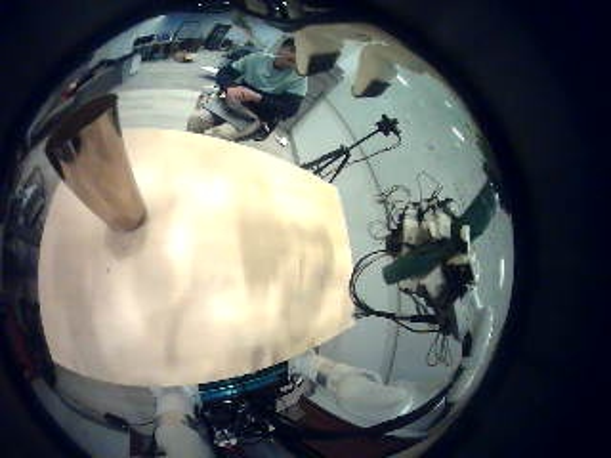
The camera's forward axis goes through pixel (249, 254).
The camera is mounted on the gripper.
[request] What depth does the camera see the spot at pixel column 361, row 254 at?
[A] 2337 millimeters
[B] 1522 millimeters
[C] 3589 millimeters
[D] 991 millimeters
[reply] D
[request] Which one is more in the foreground, the spot at pixel column 147, row 180 or the spot at pixel column 191, row 159?
[A] the spot at pixel column 191, row 159
[B] the spot at pixel column 147, row 180
[reply] B
[request] depth of the spot at pixel column 243, row 369
[A] 173 millimeters
[B] 90 millimeters
[C] 334 millimeters
[D] 644 millimeters
[reply] C
